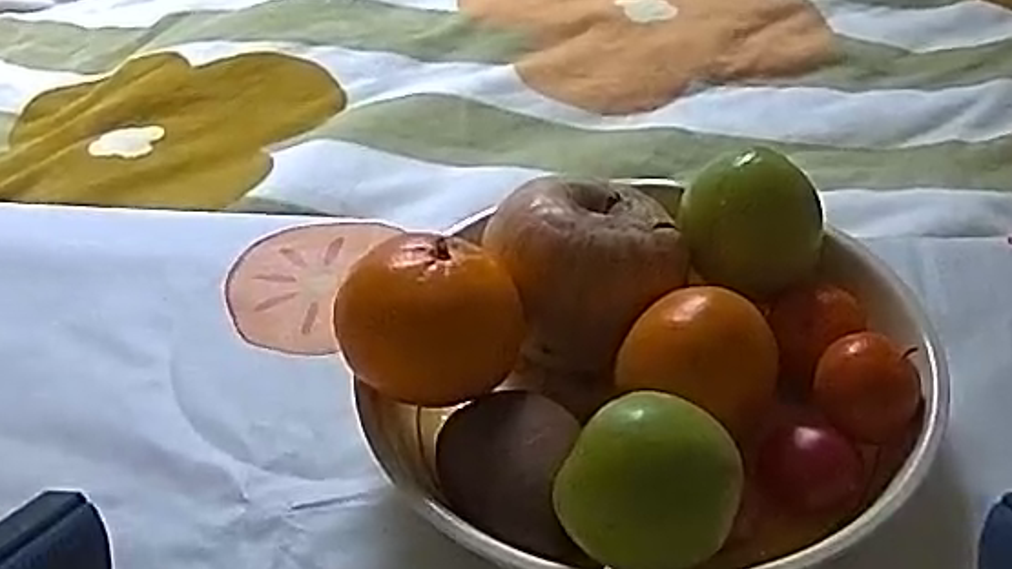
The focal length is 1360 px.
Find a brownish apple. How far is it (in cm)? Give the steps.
Pixel: (589, 259)
Edge pixels: (507, 198), (636, 315)
Size in pixels = √((636 - 507)² + (315 - 198)²) = 174 px
Physical size ≈ 6.1 cm
Distance from the camera = focal length · physical size / size in pixels = 1360 · 6.1 / 174 = 47.7 cm
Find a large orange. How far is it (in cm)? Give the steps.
Pixel: (429, 318)
Edge pixels: (332, 313), (526, 332)
Size in pixels = √((526 - 332)² + (332 - 313)²) = 195 px
Physical size ≈ 6.2 cm
Distance from the camera = focal length · physical size / size in pixels = 1360 · 6.2 / 195 = 43.2 cm
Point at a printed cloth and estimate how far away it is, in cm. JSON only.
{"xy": [188, 506], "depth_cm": 44.7}
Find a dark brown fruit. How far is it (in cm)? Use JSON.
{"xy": [507, 460], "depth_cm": 41.1}
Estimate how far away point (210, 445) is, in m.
0.469
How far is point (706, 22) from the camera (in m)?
1.050
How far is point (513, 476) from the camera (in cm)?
40.7
